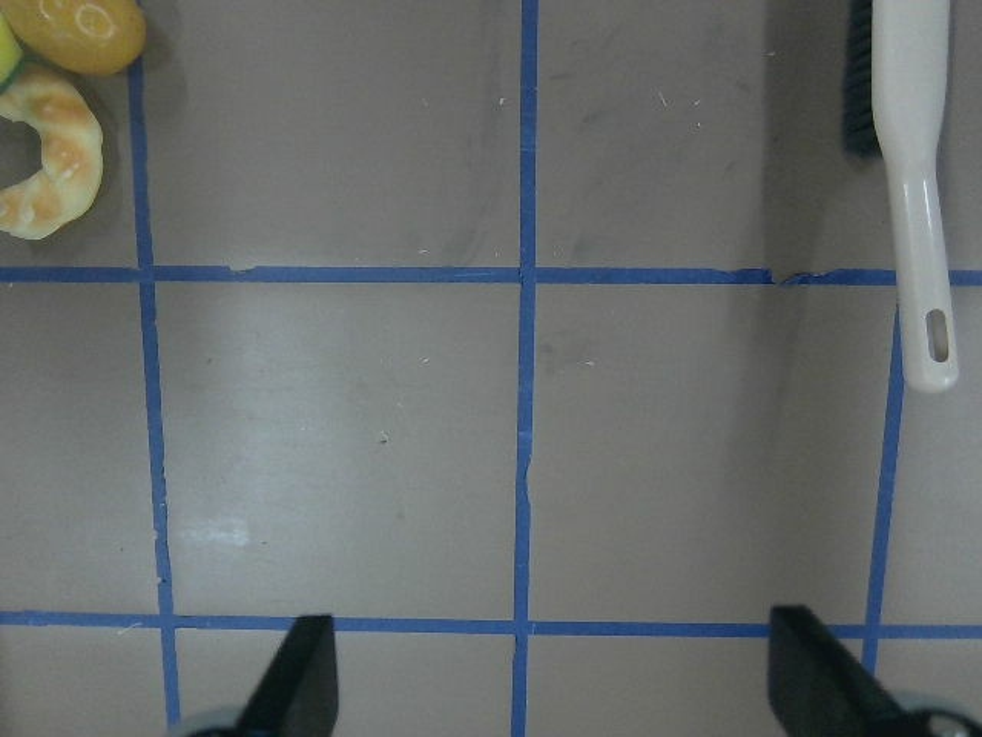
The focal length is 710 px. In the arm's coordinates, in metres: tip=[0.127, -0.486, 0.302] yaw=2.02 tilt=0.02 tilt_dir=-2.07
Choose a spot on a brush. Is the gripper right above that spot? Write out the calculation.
Brush: at (913, 168)
Going straight down, the gripper lands at: (523, 419)
Gap right in the picture ≈ 0.212 m
Gap up in the picture ≈ 0.142 m
Picture right, in the arm's axes = (cos(yaw), sin(yaw)) = (cos(2.02), sin(2.02)) = (-0.434, 0.901)
Picture up, in the arm's axes = (-sin(yaw), cos(yaw)) = (-0.901, -0.434)
Move = gap right × picture right + gap up × picture up = 0.212 × (-0.434, 0.901) + 0.142 × (-0.901, -0.434) = (-0.220, 0.129) m
New position = tip + move = (0.127, -0.486) + (-0.220, 0.129) = (-0.093, -0.357) m
Distance to move = √((-0.220)² + 0.129²) = 0.255 m
Lined up (within 0.02 m)? 0.255 ≥ 0.02, so no
